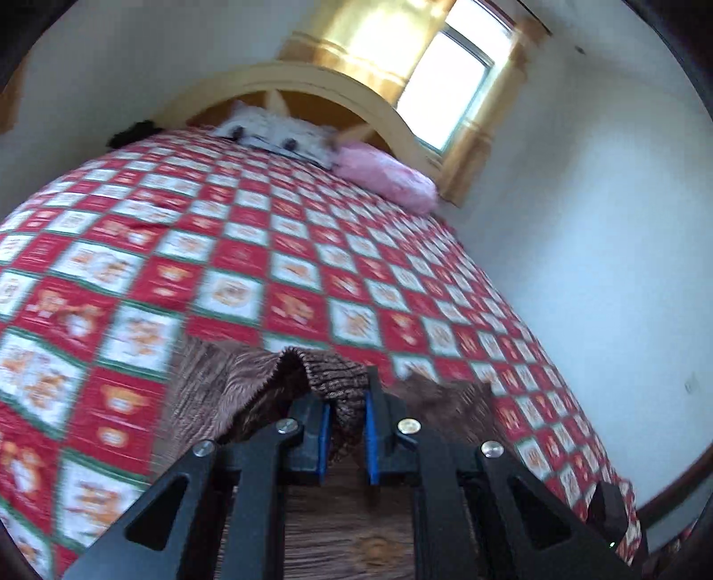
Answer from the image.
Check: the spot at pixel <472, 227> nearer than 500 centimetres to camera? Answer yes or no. Yes
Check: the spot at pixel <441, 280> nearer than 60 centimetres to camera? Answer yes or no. No
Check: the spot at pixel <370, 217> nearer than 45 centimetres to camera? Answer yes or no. No
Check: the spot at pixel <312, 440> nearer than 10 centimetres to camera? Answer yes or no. Yes
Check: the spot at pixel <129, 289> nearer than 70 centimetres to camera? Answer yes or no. Yes
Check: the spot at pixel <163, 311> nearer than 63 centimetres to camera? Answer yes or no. Yes
